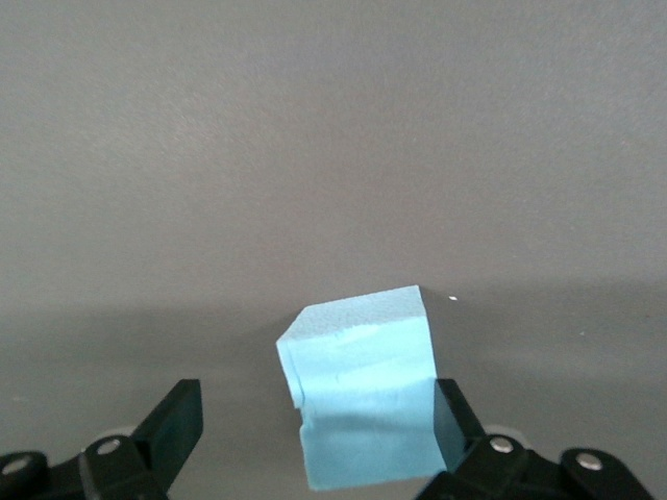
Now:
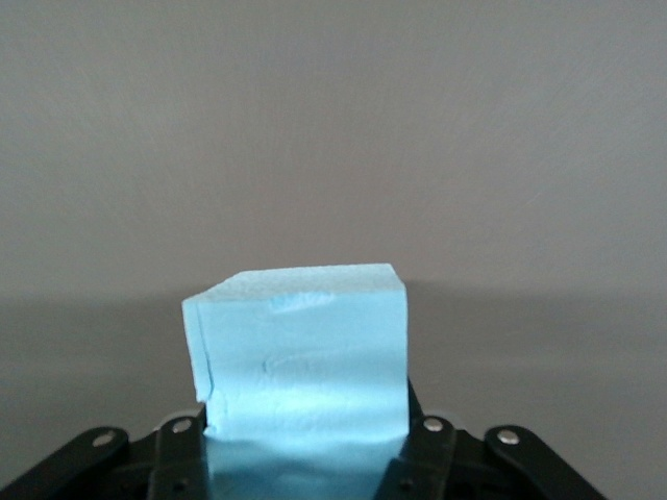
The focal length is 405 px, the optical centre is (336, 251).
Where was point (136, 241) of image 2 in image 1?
[231, 187]
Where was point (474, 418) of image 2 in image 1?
[635, 377]
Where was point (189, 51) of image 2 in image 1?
out of view
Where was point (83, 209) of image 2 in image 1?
[178, 158]
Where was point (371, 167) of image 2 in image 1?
[487, 77]
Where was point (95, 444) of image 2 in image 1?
on the gripper
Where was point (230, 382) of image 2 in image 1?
moved
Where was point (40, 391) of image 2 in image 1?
[149, 349]
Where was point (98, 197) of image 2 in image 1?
[191, 143]
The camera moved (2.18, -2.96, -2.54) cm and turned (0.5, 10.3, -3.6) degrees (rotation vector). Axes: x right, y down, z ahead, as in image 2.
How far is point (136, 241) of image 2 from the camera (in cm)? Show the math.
Same point in image 1: (231, 187)
Lens distortion: small
Without the rotation = (231, 187) rotated by (-0.5, -10.3, 3.6) degrees = (153, 177)
Shift in y = 177 - 241 = -64 px
Pixels from centre = 177 - 251 = -74 px
Depth = (focal length · move down - pixels from centre · move ahead) / shift = (405 · (-2.96) - (-74) · (-2.54)) / (-64) = (-1198.8 - 187.96) / (-64) = -1386.76 / (-64) = 21.7 cm
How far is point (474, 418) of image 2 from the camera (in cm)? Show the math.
Same point in image 1: (635, 377)
Lens distortion: small
Without the rotation = (635, 377) rotated by (-0.5, -10.3, 3.6) degrees = (528, 382)
Shift in x = 528 - 474 = 54 px
Pixels from centre = 528 - 336 = 192 px
Depth = (focal length · move right - pixels from centre · move ahead) / shift = (405 · 2.18 - 192 · (-2.54)) / 54 = (882.9 - (-487.68)) / 54 = 1370.58 / 54 = 25.4 cm
